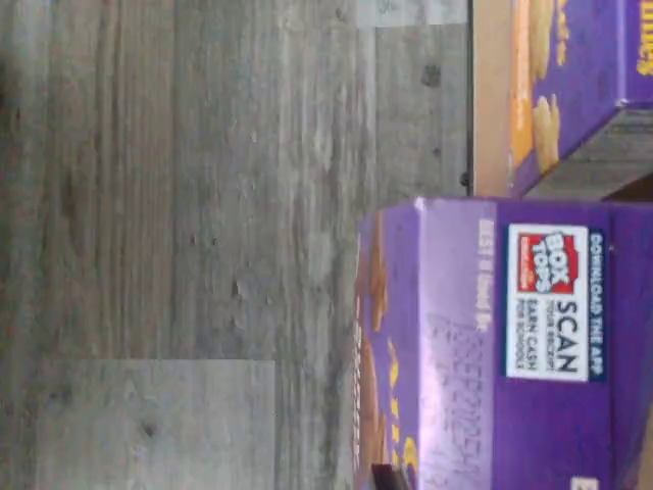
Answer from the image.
<question>What's the depth to point x=394, y=111 in mm? A rough figure will do.</question>
<answer>455 millimetres.</answer>
<question>Estimate the distance between the camera and point x=270, y=190. Use mm. A rough figure will do.</question>
<answer>461 millimetres.</answer>
<question>Kindly provide the distance between point x=270, y=190 and point x=253, y=259. Use mm. A rough figure will do.</question>
<answer>54 millimetres.</answer>
<question>Tell me the distance from the viewpoint to point x=207, y=54. Use mm. A rough figure will do.</question>
<answer>473 millimetres.</answer>
<question>Compute the depth of point x=251, y=156 in camera coordinates. Use mm. A rough figure will do.</question>
<answer>464 millimetres.</answer>
<question>Tell me the distance from the camera to point x=64, y=412. Use mm. A rough figure will do.</question>
<answer>466 millimetres.</answer>
